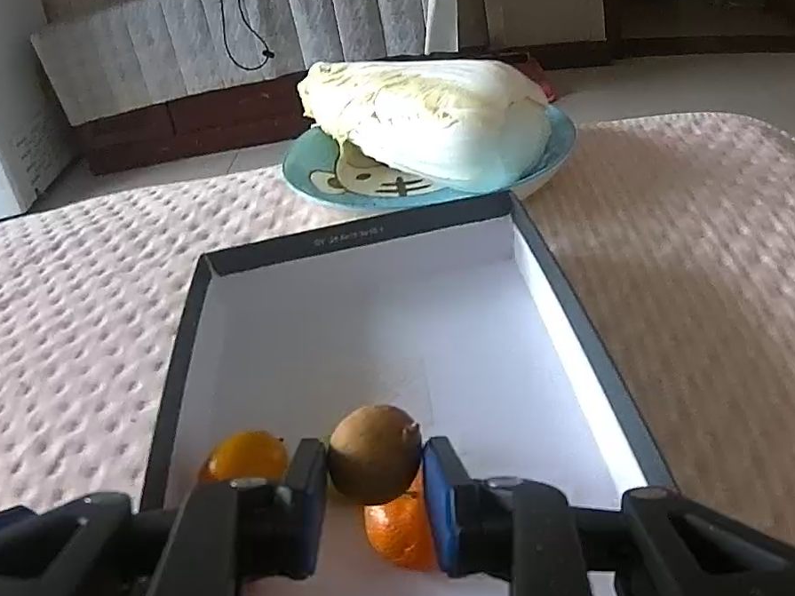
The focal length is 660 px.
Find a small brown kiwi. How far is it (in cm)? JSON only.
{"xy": [377, 445], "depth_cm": 14.3}
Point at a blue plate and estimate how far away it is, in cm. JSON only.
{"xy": [322, 172], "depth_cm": 47.7}
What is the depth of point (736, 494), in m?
0.215
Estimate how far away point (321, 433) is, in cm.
28.3
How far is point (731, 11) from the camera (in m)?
2.391
